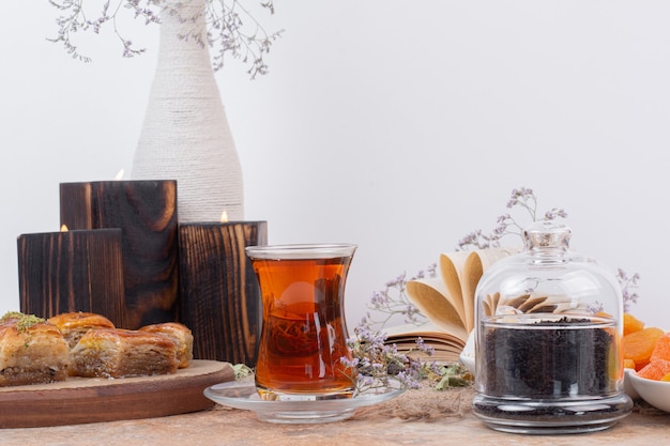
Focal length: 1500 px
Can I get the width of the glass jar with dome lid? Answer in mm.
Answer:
84 mm
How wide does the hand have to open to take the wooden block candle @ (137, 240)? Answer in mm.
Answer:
76 mm
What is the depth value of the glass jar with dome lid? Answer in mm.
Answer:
850 mm
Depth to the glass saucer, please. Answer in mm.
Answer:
879 mm
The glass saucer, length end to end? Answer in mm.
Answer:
115 mm
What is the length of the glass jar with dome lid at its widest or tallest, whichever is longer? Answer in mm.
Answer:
122 mm
